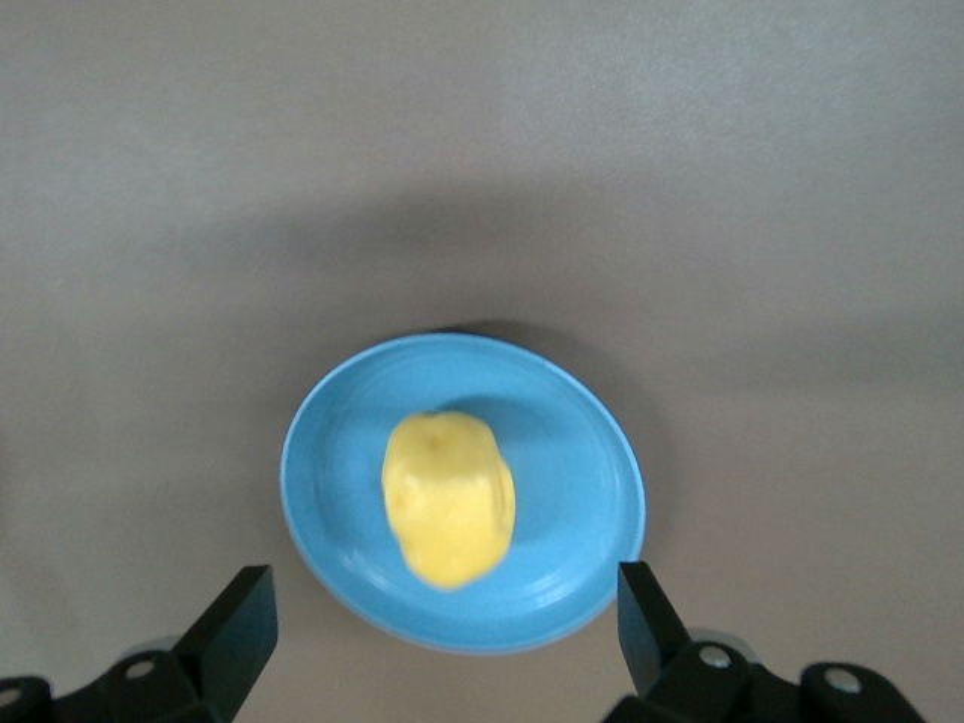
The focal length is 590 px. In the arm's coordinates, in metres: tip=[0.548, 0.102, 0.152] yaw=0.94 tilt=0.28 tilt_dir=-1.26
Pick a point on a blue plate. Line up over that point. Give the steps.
Blue plate: at (580, 505)
Going straight down, the gripper lands at: (510, 380)
Offset right in the image ≈ 0.039 m
Offset up in the image ≈ -0.073 m
Image right, in the arm's axes = (cos(yaw), sin(yaw)) = (cos(0.94), sin(0.94)) = (0.590, 0.808)
Image up, in the arm's axes = (-sin(yaw), cos(yaw)) = (-0.808, 0.590)
Move = offset right × image right + offset up × image up = 0.039 × (0.590, 0.808) + (-0.073) × (-0.808, 0.590) = (0.082, -0.012) m
New position = tip + move = (0.548, 0.102) + (0.082, -0.012) = (0.630, 0.090) m
Length of the move = √(0.082² + (-0.012)²) = 0.083 m
Lined up before the move (within 0.02 m)? 0.083 ≥ 0.02, so no
